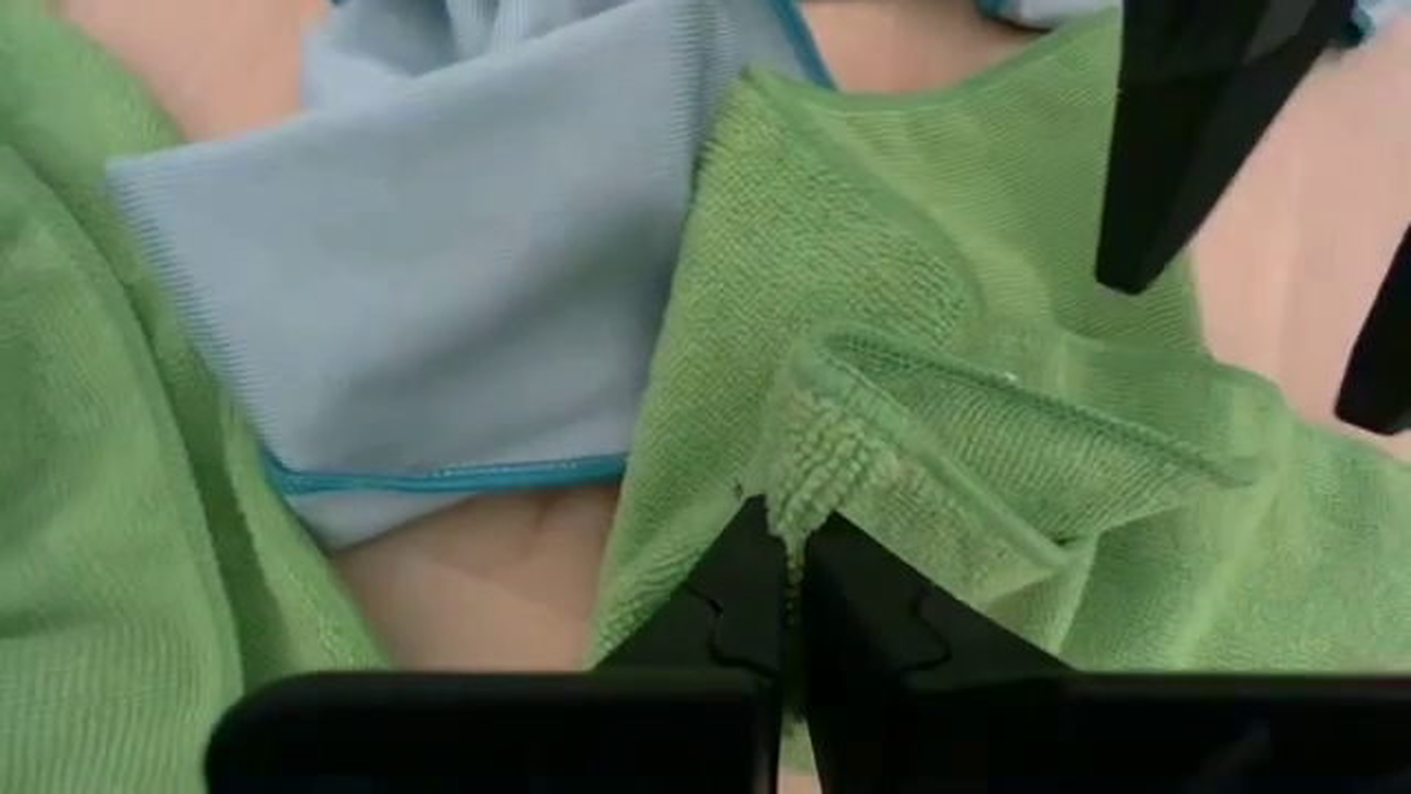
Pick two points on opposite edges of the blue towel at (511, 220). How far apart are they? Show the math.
Real span ≈ 17.2 cm
Edges: (225, 382), (815, 49)
Span in pixels = √((815 − 225)² + (382 − 49)²) = 677 px
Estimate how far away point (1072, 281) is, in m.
0.212
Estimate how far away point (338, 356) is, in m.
0.145
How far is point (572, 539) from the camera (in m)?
0.180
